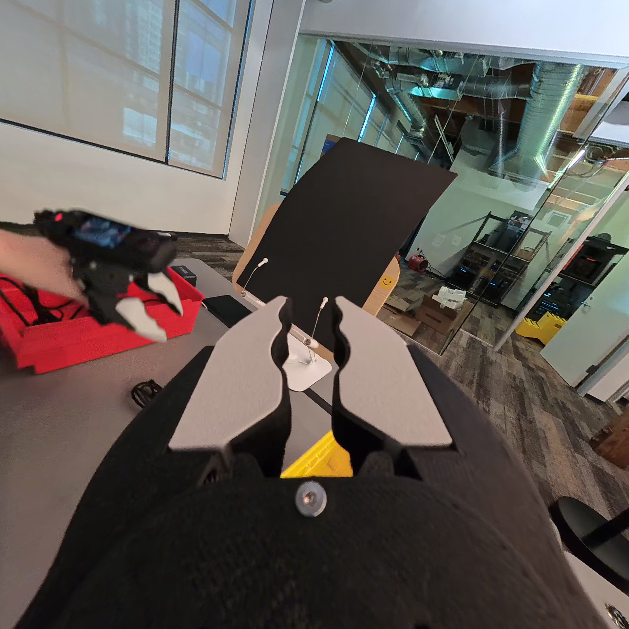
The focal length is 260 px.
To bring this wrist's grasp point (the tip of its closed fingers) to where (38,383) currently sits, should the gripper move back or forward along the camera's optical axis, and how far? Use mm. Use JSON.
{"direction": "forward", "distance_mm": 264}

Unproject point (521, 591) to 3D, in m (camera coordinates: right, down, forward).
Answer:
(0.031, 0.042, 0.040)

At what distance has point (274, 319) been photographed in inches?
4.32

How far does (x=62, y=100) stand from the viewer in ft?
6.735

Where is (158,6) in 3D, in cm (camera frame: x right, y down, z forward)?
(-130.3, -257.1, 220.2)

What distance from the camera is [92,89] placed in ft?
7.049

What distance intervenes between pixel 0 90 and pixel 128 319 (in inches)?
113.74

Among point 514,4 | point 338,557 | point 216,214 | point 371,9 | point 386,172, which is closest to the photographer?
point 338,557

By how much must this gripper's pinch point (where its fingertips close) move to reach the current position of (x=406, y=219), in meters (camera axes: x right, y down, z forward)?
(0.176, -0.173, 0.355)

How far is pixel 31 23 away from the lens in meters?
1.787

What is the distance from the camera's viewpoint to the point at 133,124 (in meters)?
2.457

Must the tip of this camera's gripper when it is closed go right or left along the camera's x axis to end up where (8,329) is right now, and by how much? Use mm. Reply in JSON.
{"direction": "left", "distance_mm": 481}

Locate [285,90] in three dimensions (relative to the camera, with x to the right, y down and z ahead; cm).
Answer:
(-34.5, -267.1, 314.3)

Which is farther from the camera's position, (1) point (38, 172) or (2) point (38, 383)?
(1) point (38, 172)

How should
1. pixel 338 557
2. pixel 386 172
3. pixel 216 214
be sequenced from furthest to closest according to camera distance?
pixel 216 214, pixel 386 172, pixel 338 557

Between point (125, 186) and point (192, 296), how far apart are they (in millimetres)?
2786

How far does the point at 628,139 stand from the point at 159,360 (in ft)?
13.864

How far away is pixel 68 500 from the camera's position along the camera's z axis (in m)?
0.307

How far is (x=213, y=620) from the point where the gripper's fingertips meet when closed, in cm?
12.0

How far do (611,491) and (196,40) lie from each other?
4964 mm

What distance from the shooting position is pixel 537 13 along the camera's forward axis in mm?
1847

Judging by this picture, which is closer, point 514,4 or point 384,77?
point 514,4

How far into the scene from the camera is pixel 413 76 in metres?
3.458

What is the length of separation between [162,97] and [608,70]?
4241 mm

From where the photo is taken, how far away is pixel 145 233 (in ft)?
0.873

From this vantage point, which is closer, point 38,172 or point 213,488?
point 213,488

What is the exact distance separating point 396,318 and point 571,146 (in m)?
4.472
